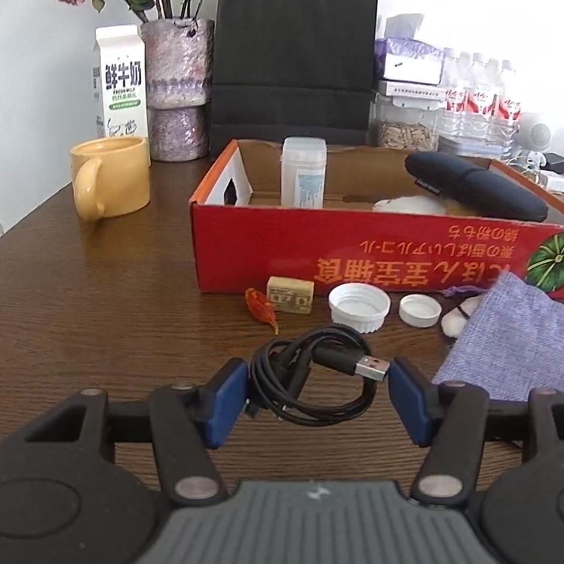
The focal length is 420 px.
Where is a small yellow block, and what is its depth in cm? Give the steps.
Position in the image: (290, 295)
Endpoints: (266, 292), (312, 298)
Size in the image = √((312 - 266)² + (298 - 292)²) = 46 px
Real size ≈ 3.2 cm
Distance = focal length · real size / size in the image = 420 · 3.2 / 46 = 29.2 cm
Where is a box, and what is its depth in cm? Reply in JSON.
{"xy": [246, 240], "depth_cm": 28.4}
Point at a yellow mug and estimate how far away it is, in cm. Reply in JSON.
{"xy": [111, 170], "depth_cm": 40.7}
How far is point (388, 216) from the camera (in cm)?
28.0
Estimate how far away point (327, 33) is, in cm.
58.0
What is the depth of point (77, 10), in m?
0.593
